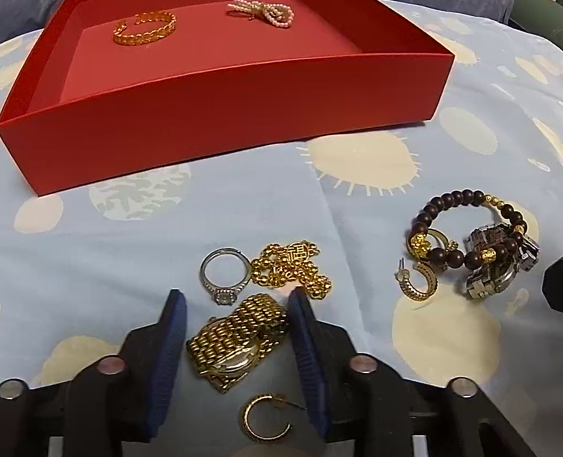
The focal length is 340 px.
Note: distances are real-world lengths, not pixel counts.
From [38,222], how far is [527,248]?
24.5 centimetres

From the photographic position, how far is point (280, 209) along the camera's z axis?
0.505ft

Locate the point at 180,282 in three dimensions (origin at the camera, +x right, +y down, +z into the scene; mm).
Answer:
(-39, 21, 129)

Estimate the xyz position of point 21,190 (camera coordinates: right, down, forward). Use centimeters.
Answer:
(-13.8, -1.9, 14.5)

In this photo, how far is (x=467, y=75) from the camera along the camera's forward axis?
26.0 centimetres

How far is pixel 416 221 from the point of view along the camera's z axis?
154 millimetres

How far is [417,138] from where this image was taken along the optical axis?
0.640 feet

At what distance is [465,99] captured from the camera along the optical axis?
233mm

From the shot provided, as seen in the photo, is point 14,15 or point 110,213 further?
point 14,15

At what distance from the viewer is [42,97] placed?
160mm

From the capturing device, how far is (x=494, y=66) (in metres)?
0.288

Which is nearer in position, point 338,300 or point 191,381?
point 191,381

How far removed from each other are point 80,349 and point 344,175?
14.3 cm

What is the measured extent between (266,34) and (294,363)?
253 millimetres

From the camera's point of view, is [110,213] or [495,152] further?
[495,152]

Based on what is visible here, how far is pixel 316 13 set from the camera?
29.0 cm

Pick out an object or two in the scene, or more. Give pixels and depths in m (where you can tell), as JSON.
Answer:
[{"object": "gold watch", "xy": [238, 342], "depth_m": 0.113}, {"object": "gold hoop earring", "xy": [266, 417]}]

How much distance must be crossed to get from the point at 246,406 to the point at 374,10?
0.842 ft
